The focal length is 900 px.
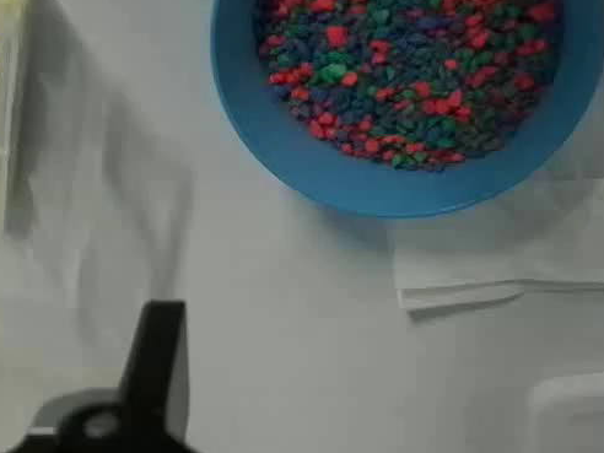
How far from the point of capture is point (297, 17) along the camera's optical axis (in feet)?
1.42

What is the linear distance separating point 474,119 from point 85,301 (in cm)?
28.1

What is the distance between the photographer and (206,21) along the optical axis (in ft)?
1.55

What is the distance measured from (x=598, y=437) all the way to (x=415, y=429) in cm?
11.9

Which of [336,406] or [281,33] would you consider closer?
[281,33]

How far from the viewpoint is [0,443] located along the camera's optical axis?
65.7 cm

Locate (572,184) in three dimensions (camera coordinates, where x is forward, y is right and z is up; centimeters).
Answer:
(51.4, 15.2, 2.4)

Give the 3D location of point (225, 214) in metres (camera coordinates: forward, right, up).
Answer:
(0.539, -0.046, 0.007)

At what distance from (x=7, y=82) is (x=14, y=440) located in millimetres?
334

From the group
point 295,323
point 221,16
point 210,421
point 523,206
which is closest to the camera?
point 221,16

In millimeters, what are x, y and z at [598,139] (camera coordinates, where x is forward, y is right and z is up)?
(498, 161, 48)

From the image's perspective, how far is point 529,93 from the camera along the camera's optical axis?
442mm

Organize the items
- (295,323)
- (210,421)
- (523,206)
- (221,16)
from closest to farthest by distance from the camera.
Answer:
(221,16) → (523,206) → (295,323) → (210,421)

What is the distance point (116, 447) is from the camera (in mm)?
110

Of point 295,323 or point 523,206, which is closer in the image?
point 523,206

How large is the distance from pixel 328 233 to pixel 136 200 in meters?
0.12

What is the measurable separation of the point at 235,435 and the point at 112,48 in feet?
0.97

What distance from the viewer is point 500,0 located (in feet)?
1.38

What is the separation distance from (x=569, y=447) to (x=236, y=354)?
23.2 cm

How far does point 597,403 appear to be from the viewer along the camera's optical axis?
0.59 m

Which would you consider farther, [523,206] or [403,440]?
[403,440]

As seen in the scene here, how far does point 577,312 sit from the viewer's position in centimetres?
56.1

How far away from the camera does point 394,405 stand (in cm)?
61.3
